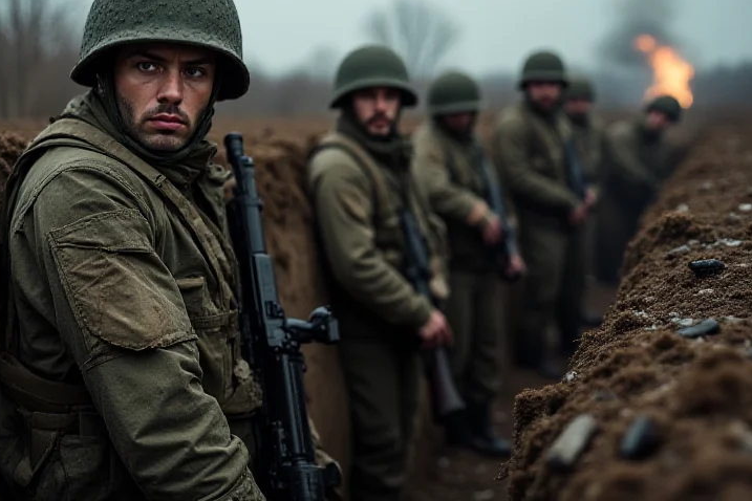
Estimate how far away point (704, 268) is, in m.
2.621
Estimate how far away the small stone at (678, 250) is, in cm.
319.8
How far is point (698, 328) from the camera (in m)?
1.858
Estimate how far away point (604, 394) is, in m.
1.615
